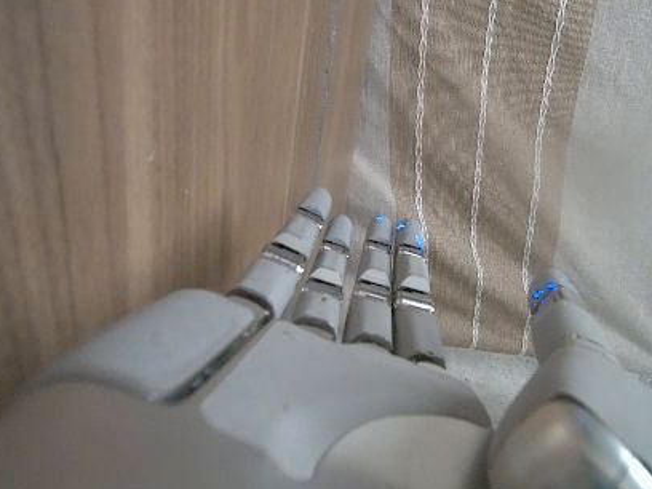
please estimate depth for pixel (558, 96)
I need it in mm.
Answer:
535 millimetres
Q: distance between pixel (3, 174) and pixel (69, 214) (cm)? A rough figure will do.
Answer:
2 centimetres
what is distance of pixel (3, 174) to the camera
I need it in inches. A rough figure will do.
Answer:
4 inches
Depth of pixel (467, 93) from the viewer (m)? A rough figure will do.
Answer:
0.57 metres
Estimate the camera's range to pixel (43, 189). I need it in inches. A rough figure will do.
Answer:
4 inches
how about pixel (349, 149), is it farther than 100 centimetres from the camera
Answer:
no
